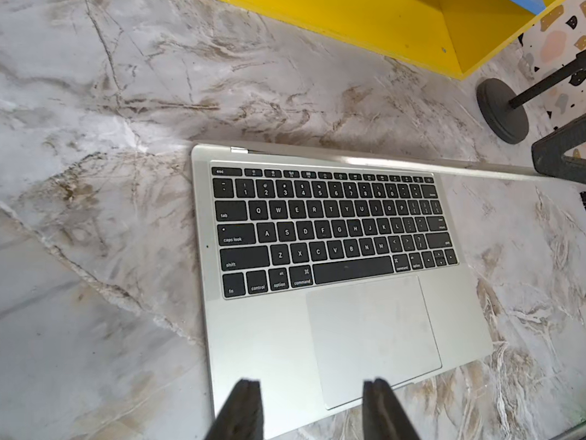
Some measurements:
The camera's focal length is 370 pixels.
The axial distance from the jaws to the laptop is 199 mm.
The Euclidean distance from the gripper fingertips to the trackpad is 251 mm.
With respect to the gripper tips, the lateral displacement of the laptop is 21 mm to the right.
